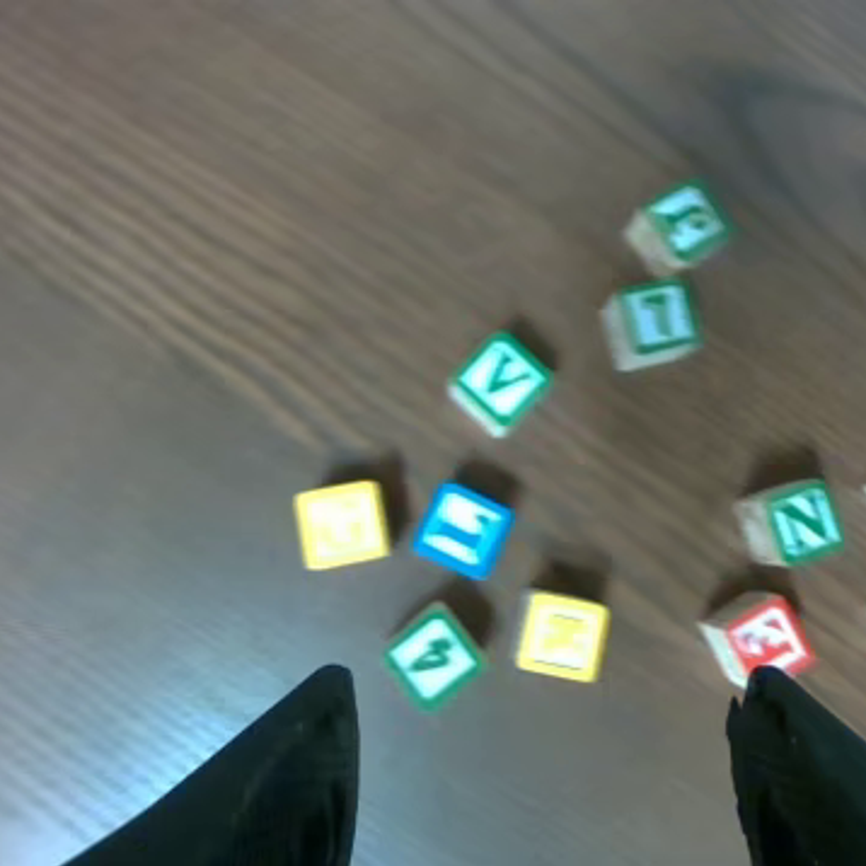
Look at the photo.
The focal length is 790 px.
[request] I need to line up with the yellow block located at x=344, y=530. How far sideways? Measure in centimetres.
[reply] 7.6 centimetres to the left
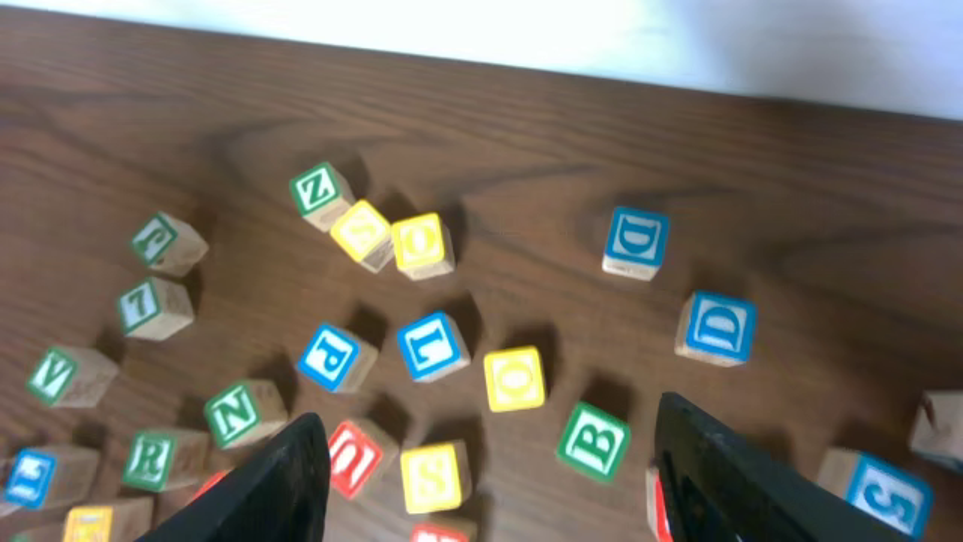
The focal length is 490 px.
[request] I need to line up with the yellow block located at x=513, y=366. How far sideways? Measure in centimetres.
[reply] 1.9 centimetres to the right
